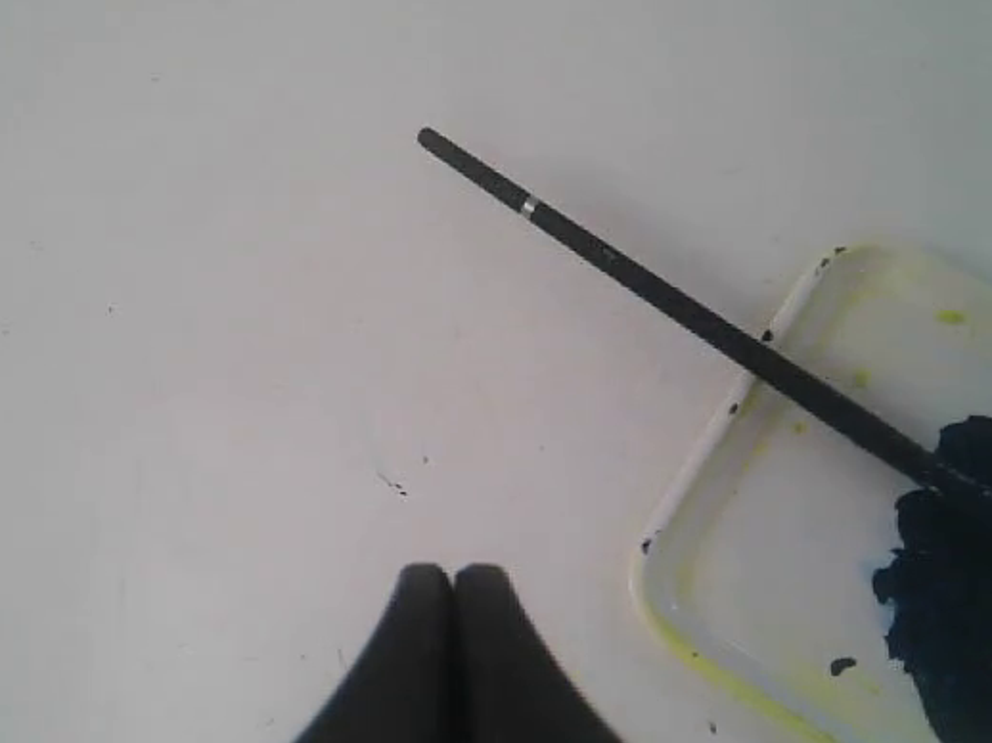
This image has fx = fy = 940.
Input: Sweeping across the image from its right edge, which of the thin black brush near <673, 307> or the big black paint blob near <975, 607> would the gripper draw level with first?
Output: the big black paint blob
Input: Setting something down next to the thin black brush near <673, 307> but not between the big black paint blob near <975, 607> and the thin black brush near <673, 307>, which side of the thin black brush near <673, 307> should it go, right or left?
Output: left
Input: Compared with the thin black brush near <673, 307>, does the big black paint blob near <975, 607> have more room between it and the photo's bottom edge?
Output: no
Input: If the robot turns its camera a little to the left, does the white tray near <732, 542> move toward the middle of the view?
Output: no
